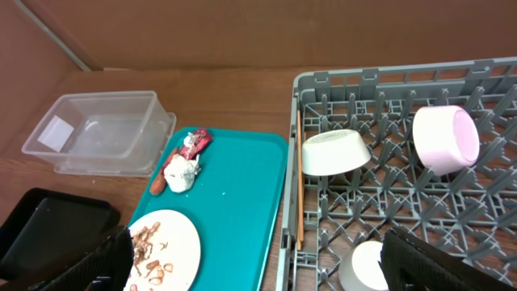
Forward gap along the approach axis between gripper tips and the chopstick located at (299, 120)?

Approx. 40.7 centimetres

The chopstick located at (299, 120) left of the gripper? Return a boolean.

False

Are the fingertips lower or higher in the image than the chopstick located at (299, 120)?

Lower

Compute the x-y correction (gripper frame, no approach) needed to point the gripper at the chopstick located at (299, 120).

Right by 8.0 centimetres / down by 9.6 centimetres

